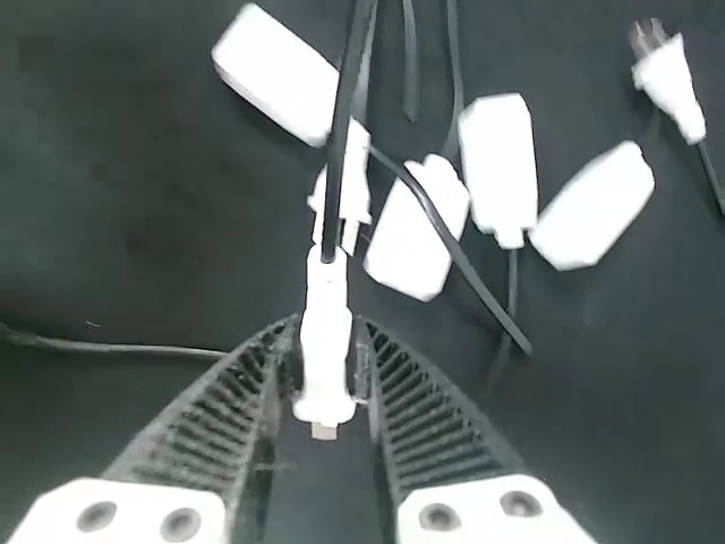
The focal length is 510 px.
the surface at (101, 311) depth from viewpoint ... 22 centimeters
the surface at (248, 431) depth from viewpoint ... 9 centimeters
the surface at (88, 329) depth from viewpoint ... 22 centimeters
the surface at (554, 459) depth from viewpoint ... 23 centimeters
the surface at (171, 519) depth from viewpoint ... 7 centimeters
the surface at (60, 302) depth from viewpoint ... 22 centimeters
